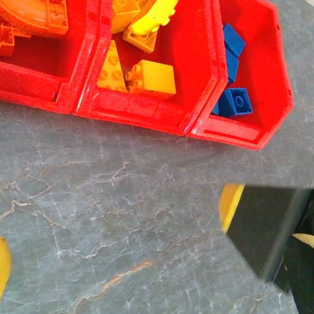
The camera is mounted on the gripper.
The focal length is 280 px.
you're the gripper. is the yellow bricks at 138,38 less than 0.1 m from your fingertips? No.
